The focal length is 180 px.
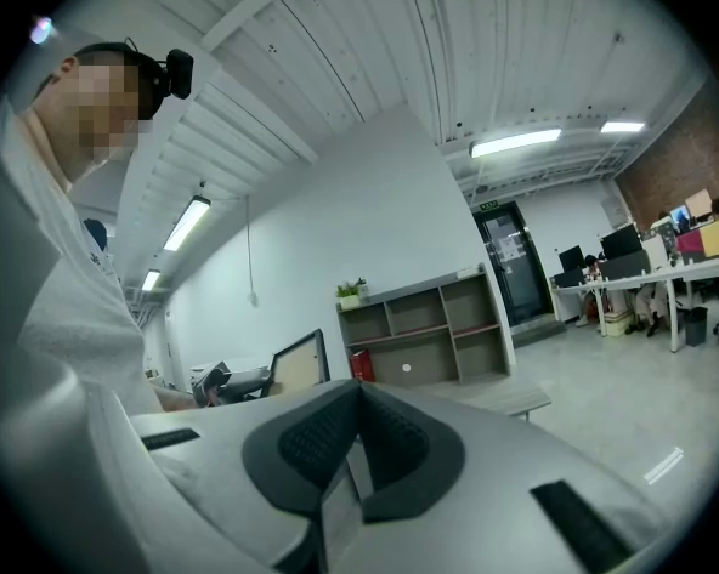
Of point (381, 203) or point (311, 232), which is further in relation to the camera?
point (311, 232)

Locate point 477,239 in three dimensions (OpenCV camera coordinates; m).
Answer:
(0.689, -0.277, 0.933)

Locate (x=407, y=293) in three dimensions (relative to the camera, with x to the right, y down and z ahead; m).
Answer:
(0.260, 0.033, 0.971)

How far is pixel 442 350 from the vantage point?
954 millimetres

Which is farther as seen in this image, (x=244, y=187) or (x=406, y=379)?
(x=244, y=187)

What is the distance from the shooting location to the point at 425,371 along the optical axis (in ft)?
3.22

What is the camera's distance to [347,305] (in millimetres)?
1105

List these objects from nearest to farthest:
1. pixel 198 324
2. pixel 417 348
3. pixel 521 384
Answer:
pixel 521 384
pixel 417 348
pixel 198 324

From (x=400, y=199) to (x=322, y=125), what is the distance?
106.5 cm

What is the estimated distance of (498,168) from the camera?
6.756 ft

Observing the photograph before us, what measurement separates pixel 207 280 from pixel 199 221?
80.5 centimetres

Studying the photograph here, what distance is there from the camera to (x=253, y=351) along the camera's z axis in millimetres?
1589

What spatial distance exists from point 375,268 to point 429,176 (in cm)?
72.7

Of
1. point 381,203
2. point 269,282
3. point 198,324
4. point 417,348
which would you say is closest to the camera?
point 417,348

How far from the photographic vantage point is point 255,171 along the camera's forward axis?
1571mm

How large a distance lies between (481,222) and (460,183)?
1.29 m

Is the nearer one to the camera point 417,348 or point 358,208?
point 417,348

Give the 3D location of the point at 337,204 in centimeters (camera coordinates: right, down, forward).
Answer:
(-17.4, -63.4, 132.7)

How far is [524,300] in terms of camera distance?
8.811 ft

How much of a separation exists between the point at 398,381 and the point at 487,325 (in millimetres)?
609

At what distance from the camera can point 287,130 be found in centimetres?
108.0

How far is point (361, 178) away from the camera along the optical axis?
126.3 cm

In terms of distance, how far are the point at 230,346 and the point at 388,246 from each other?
1978mm
